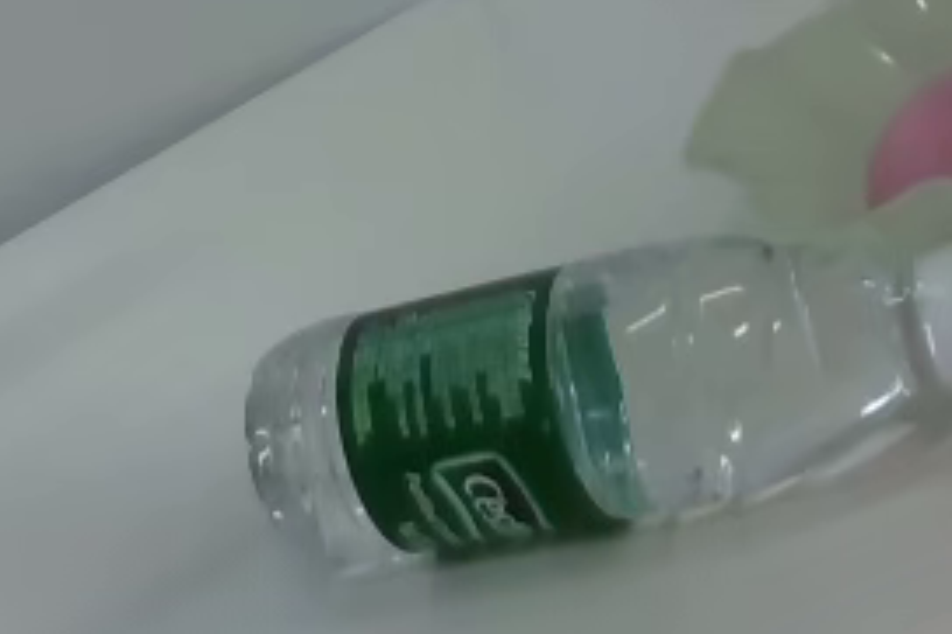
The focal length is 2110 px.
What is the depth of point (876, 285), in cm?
45.4
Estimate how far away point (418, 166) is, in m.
0.783
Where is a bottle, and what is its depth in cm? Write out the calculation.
Location: (677, 380)
Opposite edges: (614, 253), (669, 521)
Apparent size = √((669 - 614)² + (521 - 253)²) = 274 px
Actual size ≈ 6.0 cm
Distance from the camera = focal length × actual size / apparent size = 2110 × 6.0 / 274 = 46.2 cm
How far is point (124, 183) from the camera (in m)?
0.922
